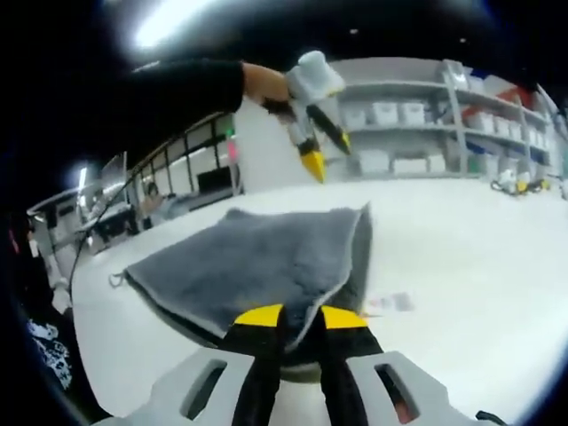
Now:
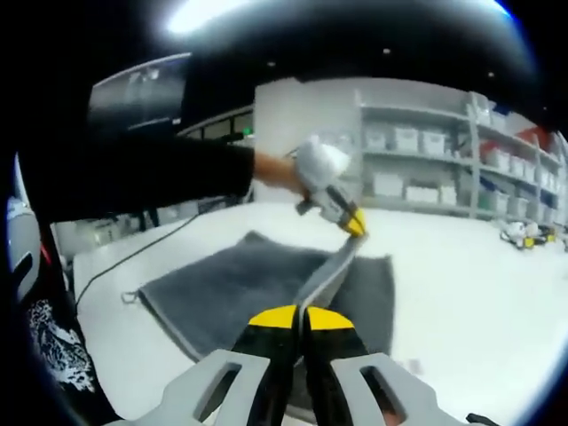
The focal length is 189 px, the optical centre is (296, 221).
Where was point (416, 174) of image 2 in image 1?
[401, 147]
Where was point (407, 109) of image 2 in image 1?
[383, 84]
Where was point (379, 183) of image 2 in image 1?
[365, 160]
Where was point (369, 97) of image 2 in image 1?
[344, 78]
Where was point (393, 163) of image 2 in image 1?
[377, 139]
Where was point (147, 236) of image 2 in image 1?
[139, 236]
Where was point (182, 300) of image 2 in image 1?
[161, 268]
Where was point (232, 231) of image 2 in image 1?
[217, 216]
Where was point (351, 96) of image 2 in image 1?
hidden
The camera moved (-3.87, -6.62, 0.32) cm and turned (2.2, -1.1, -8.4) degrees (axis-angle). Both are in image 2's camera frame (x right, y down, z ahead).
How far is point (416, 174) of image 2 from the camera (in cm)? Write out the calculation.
Same point in image 1: (401, 147)
Lens distortion: too large to triangulate
Depth by eye: about 222.3 cm
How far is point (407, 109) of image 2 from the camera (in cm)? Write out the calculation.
Same point in image 1: (383, 84)
Lens distortion: too large to triangulate
Depth by eye: about 159.9 cm
